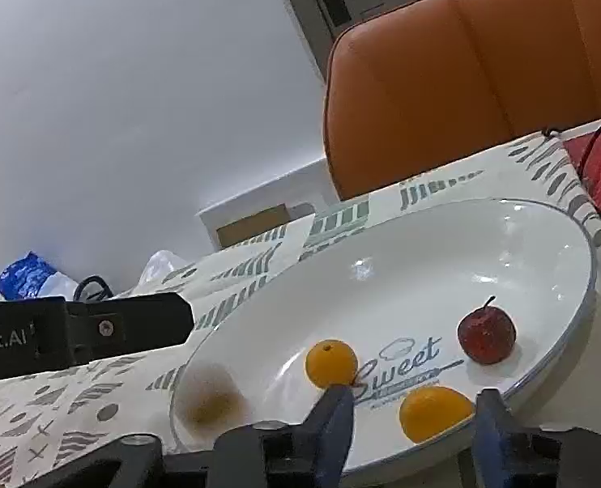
Depth-wise, of the white plate at x=546, y=239 and the spot at pixel x=468, y=271, the nearer is the white plate at x=546, y=239.
Relative to the camera, the red fruit at x=485, y=335 sits at a depth of 24.4 cm.
The spot at pixel x=339, y=358 is at a depth of 28.3 cm.
Between the white plate at x=546, y=239 and the red fruit at x=485, y=335, the distance is 6.1 cm.
Looking at the spot at pixel x=72, y=405 and the spot at pixel x=295, y=242, the one further back is the spot at pixel x=295, y=242.
Comparing the spot at pixel x=221, y=273 with the spot at pixel x=297, y=65, the object at greater depth is the spot at pixel x=297, y=65.
The spot at pixel x=69, y=125 appears at a camera distance of 193.4 cm.
